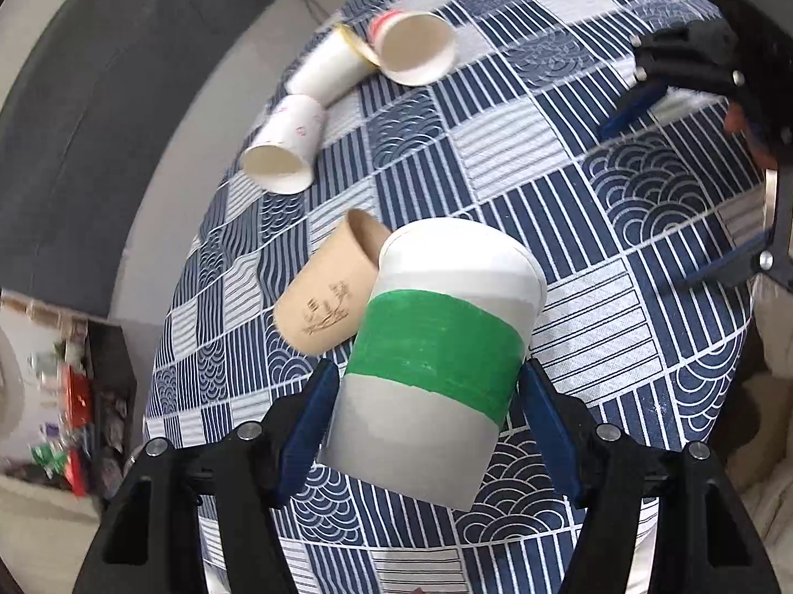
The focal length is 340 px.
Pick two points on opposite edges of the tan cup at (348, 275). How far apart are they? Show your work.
True size: about 10.4 cm
Opposite edges: (293, 347), (386, 227)
Size in pixels = sqrt((386 - 293)^2 + (347 - 227)^2) = 152 px
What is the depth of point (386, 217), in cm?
25.9
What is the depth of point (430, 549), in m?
0.174
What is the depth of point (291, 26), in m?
0.808
